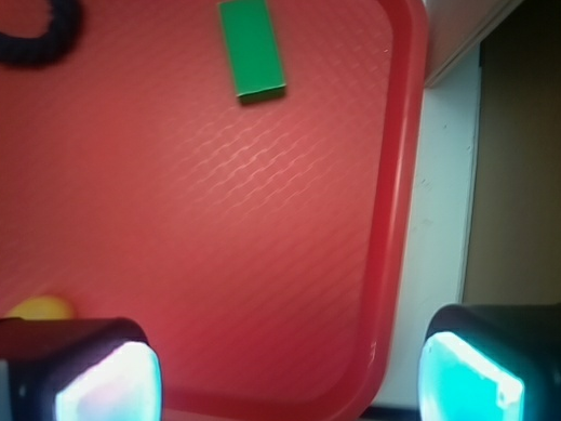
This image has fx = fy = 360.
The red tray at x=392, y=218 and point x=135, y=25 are twenty-one centimetres apart.
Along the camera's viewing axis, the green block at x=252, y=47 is twenty-two centimetres out.
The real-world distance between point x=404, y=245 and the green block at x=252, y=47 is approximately fifteen centimetres.
